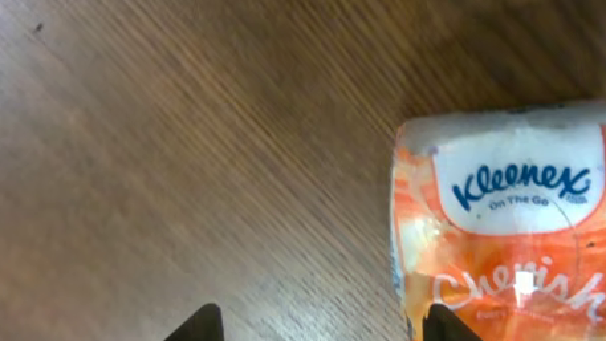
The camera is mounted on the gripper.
Operator: Between point (x=442, y=279) and point (x=276, y=259), which is nearer the lens? Reply in plain English.
Robot: That's point (x=442, y=279).
Operator: Checking: how far is point (x=414, y=315) from my camera right now? No need to be exact. Reply in plain English.
Robot: Roughly 12 cm.
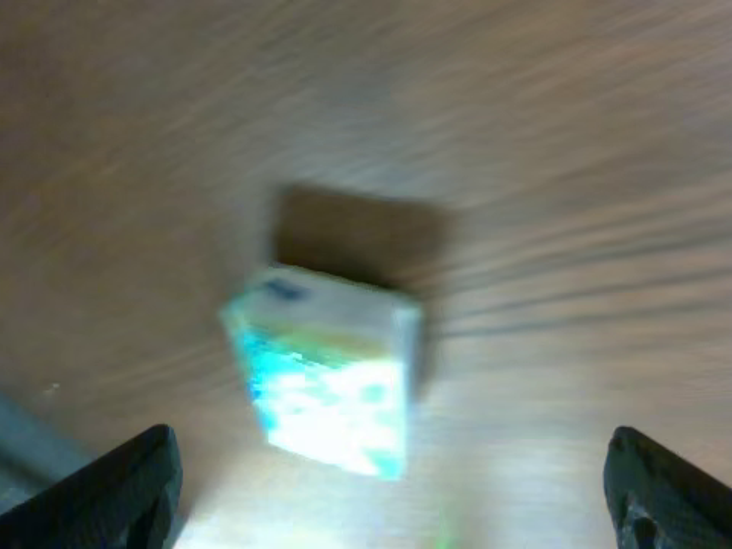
Operator: Between point (x=150, y=96) and point (x=148, y=272), which is nearer the lens? Reply in plain English.
Robot: That's point (x=150, y=96).
Operator: Checking: how far is point (x=609, y=366) from my camera right now? No need to be exact. Reply in plain English.
Robot: Roughly 15 cm.
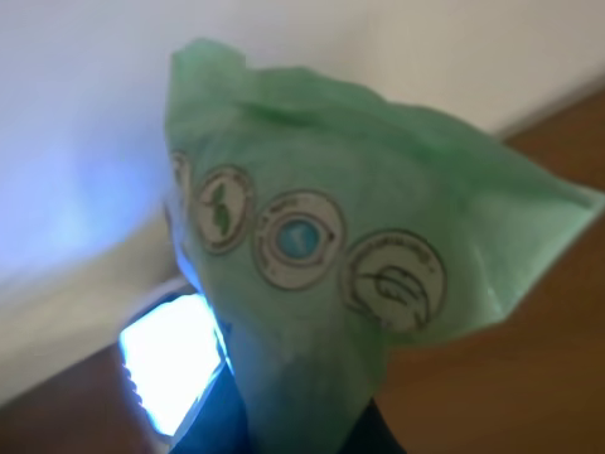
Operator: Between point (x=117, y=144) and point (x=160, y=35), which is nearer the lens? Reply in plain English.
Robot: That's point (x=160, y=35).
Operator: Checking: how far is point (x=207, y=35) from my camera right now? No need to be exact. Reply in plain English.
Robot: Roughly 15 cm.
